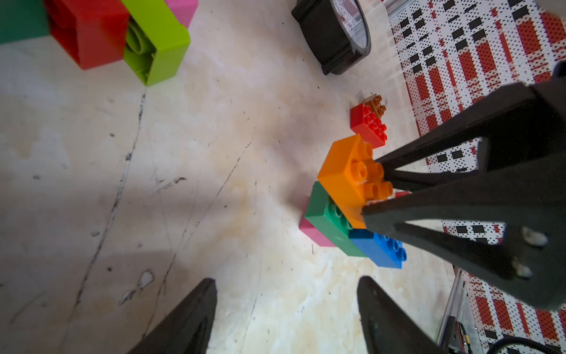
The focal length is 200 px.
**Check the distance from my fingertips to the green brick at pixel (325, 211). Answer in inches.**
2.3 in

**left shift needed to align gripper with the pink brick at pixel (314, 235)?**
Nope

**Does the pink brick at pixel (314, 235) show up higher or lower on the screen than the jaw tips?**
Higher

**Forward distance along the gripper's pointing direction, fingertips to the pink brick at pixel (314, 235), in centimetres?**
6.8 cm

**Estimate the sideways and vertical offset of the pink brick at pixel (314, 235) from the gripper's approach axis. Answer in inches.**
Right by 1.0 in, then down by 1.3 in

